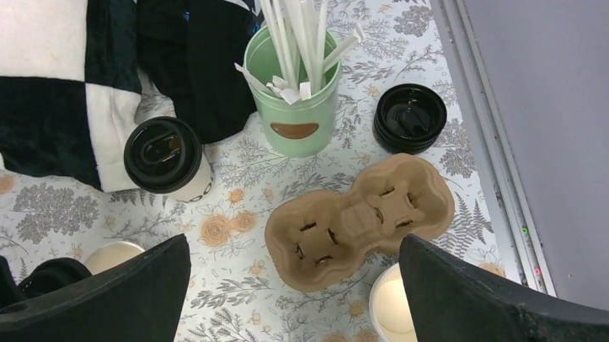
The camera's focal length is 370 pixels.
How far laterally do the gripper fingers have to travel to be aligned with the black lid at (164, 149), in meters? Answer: 0.146 m left
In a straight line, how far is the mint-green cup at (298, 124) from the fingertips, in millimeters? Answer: 294 mm
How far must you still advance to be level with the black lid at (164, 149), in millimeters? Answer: 220 mm
